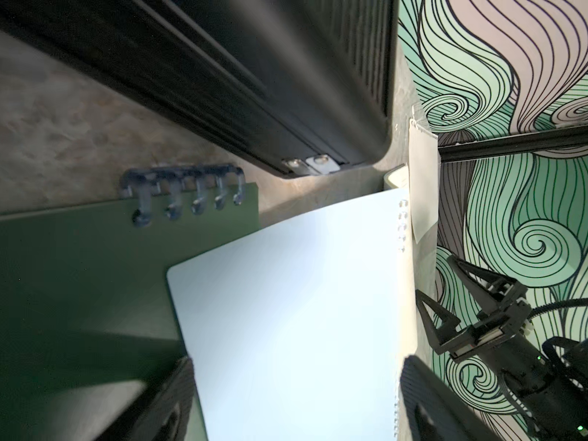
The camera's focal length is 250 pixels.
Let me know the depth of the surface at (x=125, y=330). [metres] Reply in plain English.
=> It's roughly 0.077 m from the lens.
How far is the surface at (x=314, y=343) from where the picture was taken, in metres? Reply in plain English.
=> It's about 0.153 m away.
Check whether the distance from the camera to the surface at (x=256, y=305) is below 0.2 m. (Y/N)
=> Y
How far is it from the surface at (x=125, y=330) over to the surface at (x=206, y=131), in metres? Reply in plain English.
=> Close to 0.068 m.
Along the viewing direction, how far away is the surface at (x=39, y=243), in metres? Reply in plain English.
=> It's roughly 0.063 m from the lens.
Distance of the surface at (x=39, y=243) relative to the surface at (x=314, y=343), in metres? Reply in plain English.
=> Approximately 0.136 m.
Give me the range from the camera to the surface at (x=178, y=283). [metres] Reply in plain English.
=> The depth is 0.090 m.
